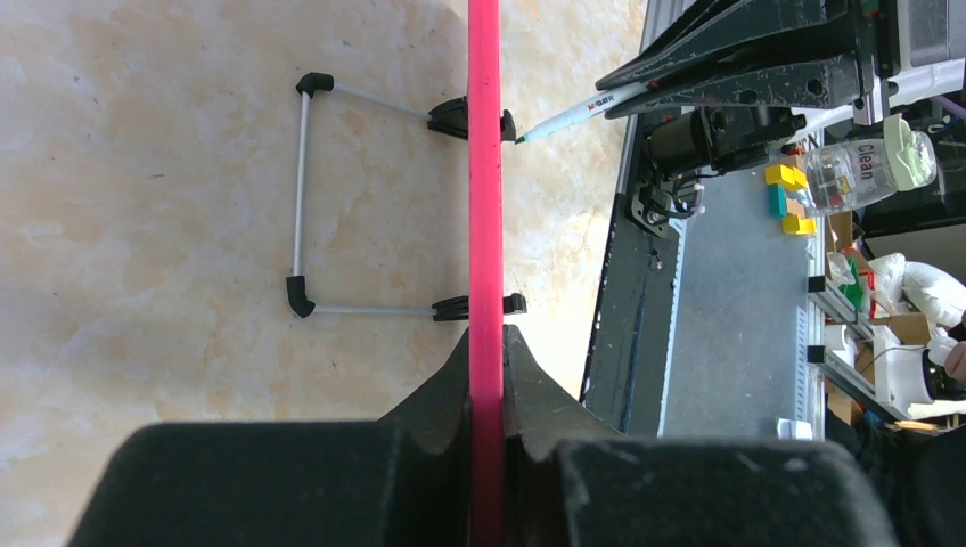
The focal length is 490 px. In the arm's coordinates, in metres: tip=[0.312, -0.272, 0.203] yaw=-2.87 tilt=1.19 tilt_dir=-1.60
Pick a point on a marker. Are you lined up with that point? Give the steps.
Marker: at (612, 97)
Spot straight below the gripper: (305, 358)
Gap right in the image ≈ 0.112 m
Gap up in the image ≈ 0.143 m
Image right, in the arm's axes = (cos(yaw), sin(yaw)) = (cos(-2.87), sin(-2.87)) = (-0.963, -0.268)
Image up, in the arm's axes = (-sin(yaw), cos(yaw)) = (0.268, -0.963)
Move = gap right × image right + gap up × image up = 0.112 × (-0.963, -0.268) + 0.143 × (0.268, -0.963) = (-0.070, -0.168) m
Target = tip + move = (0.312, -0.272) + (-0.070, -0.168) = (0.242, -0.440) m
Length of the move = √((-0.070)² + (-0.168)²) = 0.182 m
Lined up (within 0.02 m)? 0.182 ≥ 0.02, so no
